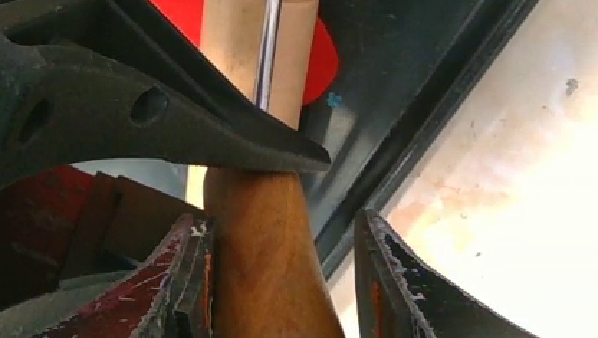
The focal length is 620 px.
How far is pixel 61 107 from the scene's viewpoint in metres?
0.097

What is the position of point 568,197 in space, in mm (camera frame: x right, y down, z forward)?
(98, 10, 224)

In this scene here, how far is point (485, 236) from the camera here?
0.241 m

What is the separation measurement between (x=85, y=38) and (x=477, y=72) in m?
0.122

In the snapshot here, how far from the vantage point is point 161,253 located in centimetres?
11.8

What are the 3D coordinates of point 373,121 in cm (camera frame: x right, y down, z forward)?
(2.9, -1.9, 24.5)

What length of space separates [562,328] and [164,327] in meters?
0.203

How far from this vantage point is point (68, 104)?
0.099m

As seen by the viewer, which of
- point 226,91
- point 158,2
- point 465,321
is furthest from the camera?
point 158,2

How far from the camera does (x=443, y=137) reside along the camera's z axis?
0.236m

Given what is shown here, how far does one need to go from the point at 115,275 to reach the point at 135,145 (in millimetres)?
39

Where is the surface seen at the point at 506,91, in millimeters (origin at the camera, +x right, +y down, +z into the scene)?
(75, -28, 221)

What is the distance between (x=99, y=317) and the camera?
3.31 inches

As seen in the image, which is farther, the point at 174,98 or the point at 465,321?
the point at 174,98

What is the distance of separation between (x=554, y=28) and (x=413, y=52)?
5.0 cm

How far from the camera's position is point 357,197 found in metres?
0.250

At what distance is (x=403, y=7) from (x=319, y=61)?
3.7cm

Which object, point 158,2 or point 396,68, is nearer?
point 396,68

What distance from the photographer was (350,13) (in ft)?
0.770

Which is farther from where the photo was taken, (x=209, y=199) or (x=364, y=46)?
(x=364, y=46)

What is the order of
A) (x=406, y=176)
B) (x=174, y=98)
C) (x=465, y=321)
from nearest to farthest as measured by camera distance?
(x=465, y=321), (x=174, y=98), (x=406, y=176)

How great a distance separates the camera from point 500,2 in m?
0.205

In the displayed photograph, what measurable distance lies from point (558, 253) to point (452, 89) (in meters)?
0.078
